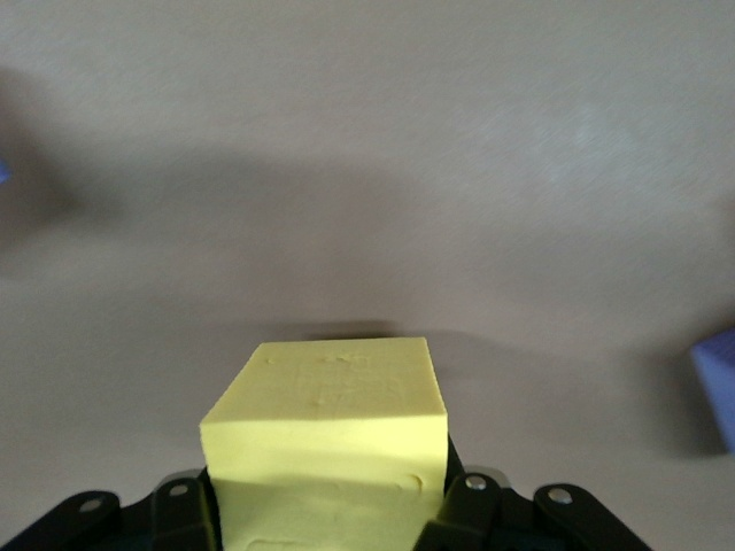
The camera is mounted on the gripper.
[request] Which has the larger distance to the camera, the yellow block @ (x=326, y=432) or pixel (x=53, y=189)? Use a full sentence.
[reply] In this photo, of the yellow block @ (x=326, y=432) and pixel (x=53, y=189), the more distant one is pixel (x=53, y=189).
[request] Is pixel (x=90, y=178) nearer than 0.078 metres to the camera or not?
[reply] No.
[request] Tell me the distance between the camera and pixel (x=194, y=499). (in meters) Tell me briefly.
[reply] The camera is separated from pixel (x=194, y=499) by 0.106 metres.
